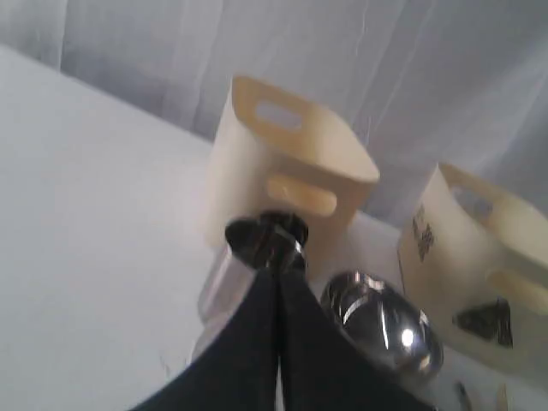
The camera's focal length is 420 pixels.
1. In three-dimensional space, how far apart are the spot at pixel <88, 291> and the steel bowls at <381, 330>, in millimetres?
That's roughly 284mm.
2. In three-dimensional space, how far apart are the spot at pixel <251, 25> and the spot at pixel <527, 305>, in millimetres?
That's roughly 562mm.
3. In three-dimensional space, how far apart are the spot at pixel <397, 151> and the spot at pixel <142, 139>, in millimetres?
That's roughly 438mm.
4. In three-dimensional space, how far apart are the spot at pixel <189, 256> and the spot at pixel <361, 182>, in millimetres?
That's roughly 198mm.
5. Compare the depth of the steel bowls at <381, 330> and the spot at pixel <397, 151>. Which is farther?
My answer is the spot at pixel <397, 151>.
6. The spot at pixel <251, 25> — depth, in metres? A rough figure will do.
It's about 0.70m away.
